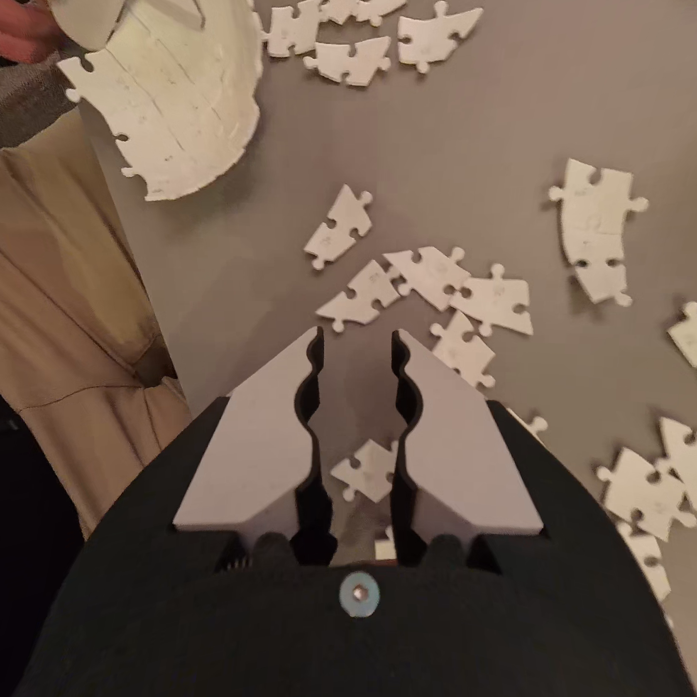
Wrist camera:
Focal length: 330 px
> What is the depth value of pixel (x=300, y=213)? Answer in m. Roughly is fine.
The depth is 0.19 m.
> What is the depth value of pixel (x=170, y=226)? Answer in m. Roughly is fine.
The depth is 0.20 m.
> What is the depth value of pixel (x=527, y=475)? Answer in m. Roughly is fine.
The depth is 0.07 m.
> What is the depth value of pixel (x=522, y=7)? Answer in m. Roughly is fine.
The depth is 0.17 m.
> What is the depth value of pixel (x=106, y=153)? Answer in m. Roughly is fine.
The depth is 0.22 m.
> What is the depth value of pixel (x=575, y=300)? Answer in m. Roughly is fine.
The depth is 0.16 m.
